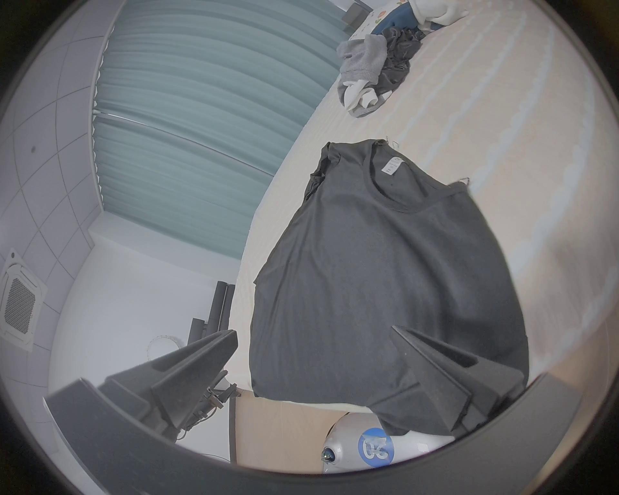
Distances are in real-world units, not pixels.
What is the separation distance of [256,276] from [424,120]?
2.203ft

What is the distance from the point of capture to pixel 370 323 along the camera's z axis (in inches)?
6.65

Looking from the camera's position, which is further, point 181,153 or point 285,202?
point 181,153

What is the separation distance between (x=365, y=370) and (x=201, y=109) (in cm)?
195.2

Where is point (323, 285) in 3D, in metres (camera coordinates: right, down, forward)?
(0.024, 0.061, 0.265)

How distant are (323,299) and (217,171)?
6.176ft

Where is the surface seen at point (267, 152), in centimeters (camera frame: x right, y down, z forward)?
(-40.5, -92.8, 148.0)

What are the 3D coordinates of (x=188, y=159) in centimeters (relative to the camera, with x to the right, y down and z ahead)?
(-127.6, -93.4, 140.8)

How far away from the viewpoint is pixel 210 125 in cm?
120.5

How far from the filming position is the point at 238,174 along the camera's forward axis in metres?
1.629

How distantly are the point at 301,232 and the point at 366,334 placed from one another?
28.7cm

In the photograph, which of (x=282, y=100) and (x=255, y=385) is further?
(x=282, y=100)

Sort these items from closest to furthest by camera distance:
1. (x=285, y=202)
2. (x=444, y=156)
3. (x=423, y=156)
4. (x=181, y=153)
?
(x=444, y=156)
(x=423, y=156)
(x=285, y=202)
(x=181, y=153)

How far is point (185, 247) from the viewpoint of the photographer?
7.348ft

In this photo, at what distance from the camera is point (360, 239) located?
8.88 inches

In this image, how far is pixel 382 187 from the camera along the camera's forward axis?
21.4 cm

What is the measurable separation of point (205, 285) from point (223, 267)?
1.347 feet

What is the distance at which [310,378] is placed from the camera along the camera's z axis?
216mm

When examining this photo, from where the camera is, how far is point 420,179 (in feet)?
0.537

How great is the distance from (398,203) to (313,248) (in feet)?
0.609

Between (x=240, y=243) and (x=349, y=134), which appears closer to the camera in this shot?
(x=349, y=134)

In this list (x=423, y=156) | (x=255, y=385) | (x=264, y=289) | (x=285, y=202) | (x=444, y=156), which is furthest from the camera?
(x=285, y=202)

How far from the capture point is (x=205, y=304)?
2135 millimetres
